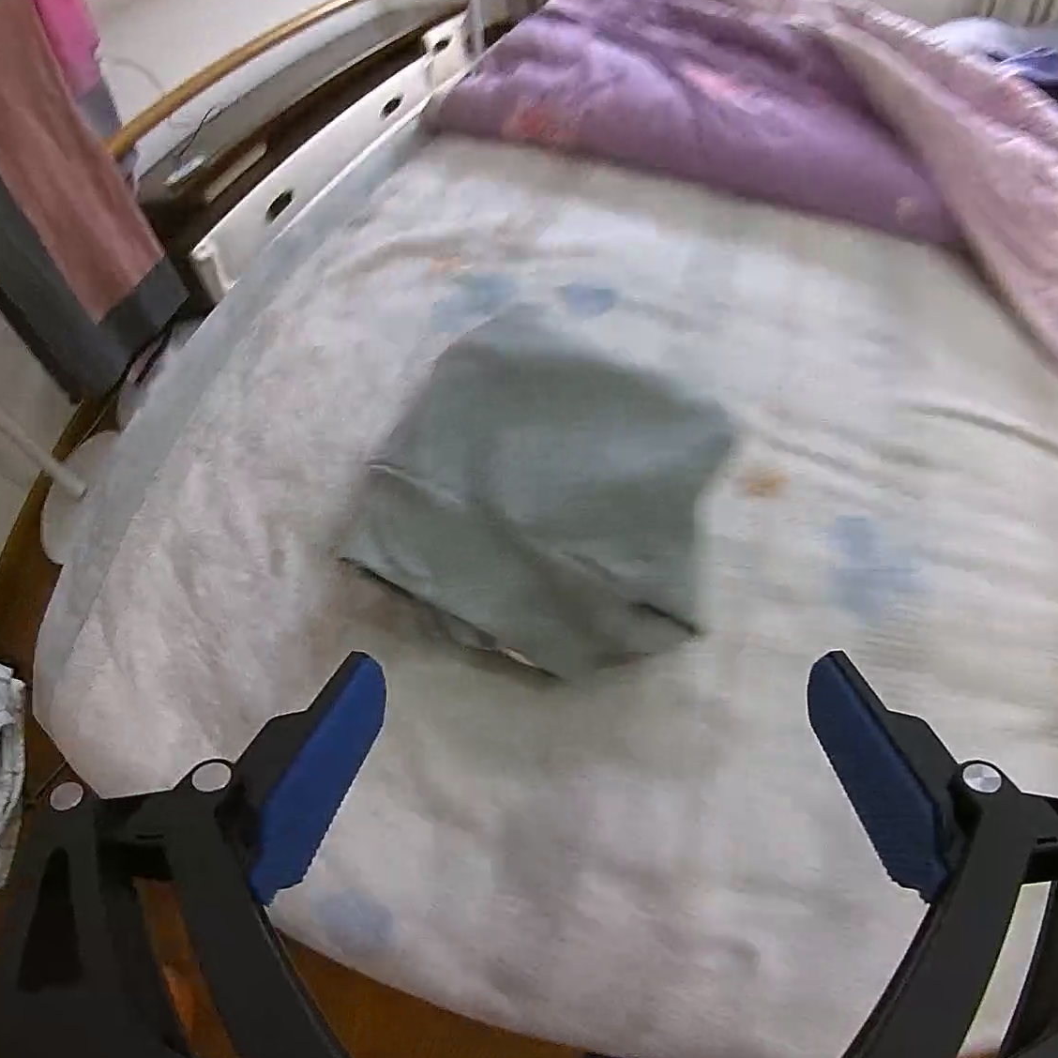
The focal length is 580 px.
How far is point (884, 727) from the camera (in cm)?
8.5
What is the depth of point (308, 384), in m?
0.487
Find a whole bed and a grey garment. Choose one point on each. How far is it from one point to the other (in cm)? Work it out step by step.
Whole bed: pixel (925, 573), depth ≈ 40.4 cm
Grey garment: pixel (540, 498), depth ≈ 36.5 cm
Offset across the image ≈ 30.3 cm
Depth offset = 40.4 - 36.5 = 3.9 cm
Straight-line distance = √(offset across the image² + depth offset²) = √(30.3² + 3.9²) = 30.5 cm
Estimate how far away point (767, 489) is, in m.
0.439
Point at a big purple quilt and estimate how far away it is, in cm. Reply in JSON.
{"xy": [784, 95], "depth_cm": 64.7}
